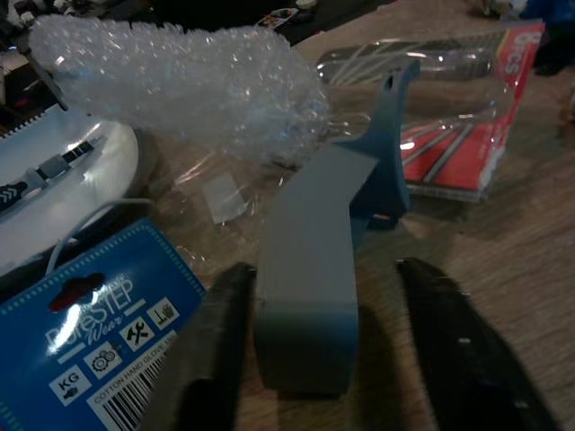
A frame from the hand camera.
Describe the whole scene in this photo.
A dim, cluttered surface is seen from above, with two dark, blurry gripper fingers reaching in from the bottom. Between them is an angular grey-blue part, with a blue product card on the left. Bubble wrap, clear plastic and a red and clear package lie further back, and a white rounded item sits at the left edge.
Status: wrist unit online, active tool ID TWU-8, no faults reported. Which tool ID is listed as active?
TWU-8
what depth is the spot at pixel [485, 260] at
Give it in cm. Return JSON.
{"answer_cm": 14.0}
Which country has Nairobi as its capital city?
Kenya
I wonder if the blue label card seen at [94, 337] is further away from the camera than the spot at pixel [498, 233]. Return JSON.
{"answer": false}
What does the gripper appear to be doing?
It seems to be reaching to grasp the angular grey-blue part between its fingers.
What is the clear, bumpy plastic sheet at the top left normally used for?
Bubble wrap is normally used to cushion fragile items during packing and shipping.
